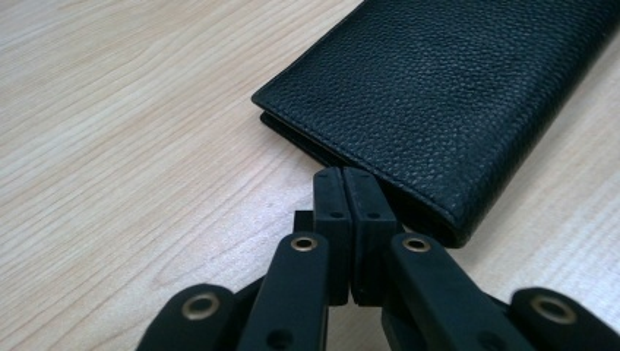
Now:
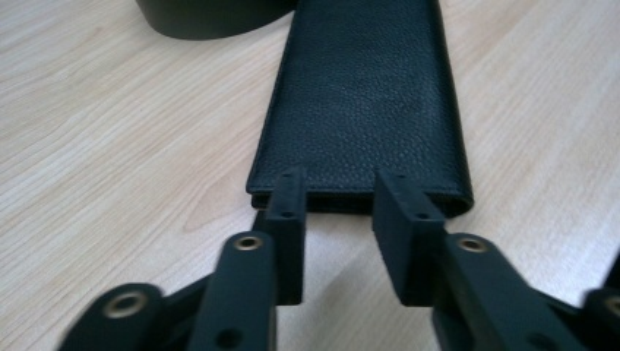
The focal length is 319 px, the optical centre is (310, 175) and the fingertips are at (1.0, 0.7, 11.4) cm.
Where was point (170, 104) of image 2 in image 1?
[265, 36]
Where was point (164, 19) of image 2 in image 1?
out of view
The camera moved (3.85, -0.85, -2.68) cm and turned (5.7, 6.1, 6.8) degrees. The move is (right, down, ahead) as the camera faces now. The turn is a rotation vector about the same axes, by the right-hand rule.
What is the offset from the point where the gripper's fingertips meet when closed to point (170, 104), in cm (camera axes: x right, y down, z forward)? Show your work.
In image 1: (265, 36)
Lens distortion: small
Corrected for the turn = (265, 36) rotated by (-5.7, -6.1, -6.8) degrees = (218, 78)
Parallax in x = 218 - 170 = 48 px
Pixels from centre = 218 - 310 = -92 px
Depth = (focal length · move right - pixels from centre · move ahead) / parallax = (319 · 3.85 - (-92) · (-2.68)) / 48 = (1228.15 - 246.56) / 48 = 981.59 / 48 = 20.4 cm
Right of the camera = (x - centre x) · depth / focal length = (170 - 310) · 20.4 / 319 = -9.0 cm
Down from the camera = (y - centre y) · depth / focal length = (104 - 175) · 20.4 / 319 = -4.5 cm
Offset = (right, down, depth) - fingertips = (-9.0, -4.5, 20.4) - (1.0, 0.7, 11.4) = (-10.0, -5.2, 9.0) cm
Between the fingers? no
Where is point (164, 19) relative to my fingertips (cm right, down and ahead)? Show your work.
In image 1: out of view, so can't triangulate
Depth by eye ≈ 23.3 cm
Right of the camera ≈ -10.8 cm
Down from the camera ≈ -11.5 cm
Offset = (right, down, depth) - fingertips = (-10.8, -11.5, 23.3) - (1.0, 0.7, 11.4) = (-11.8, -12.2, 11.9) cm
Between the fingers? no
